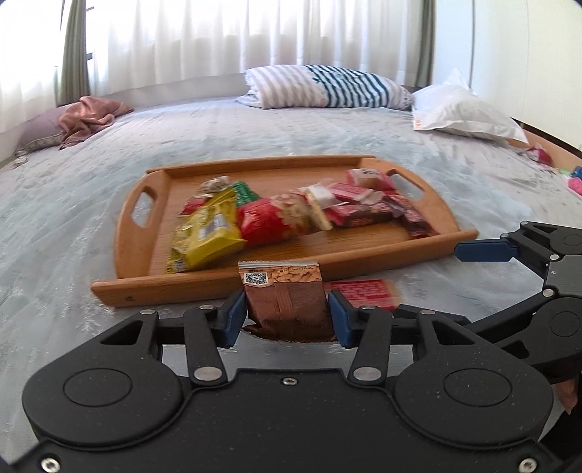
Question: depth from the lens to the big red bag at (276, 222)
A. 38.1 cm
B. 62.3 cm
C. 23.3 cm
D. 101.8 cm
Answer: C

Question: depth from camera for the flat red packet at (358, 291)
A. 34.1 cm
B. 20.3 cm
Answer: B

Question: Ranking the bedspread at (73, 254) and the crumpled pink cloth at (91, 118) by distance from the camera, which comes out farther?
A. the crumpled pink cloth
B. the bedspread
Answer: A

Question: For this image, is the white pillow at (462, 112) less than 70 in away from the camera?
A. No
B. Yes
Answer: B

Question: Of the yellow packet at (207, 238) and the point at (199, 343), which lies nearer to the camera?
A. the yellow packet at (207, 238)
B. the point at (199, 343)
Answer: B

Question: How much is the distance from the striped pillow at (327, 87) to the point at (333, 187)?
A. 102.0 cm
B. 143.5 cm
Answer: A

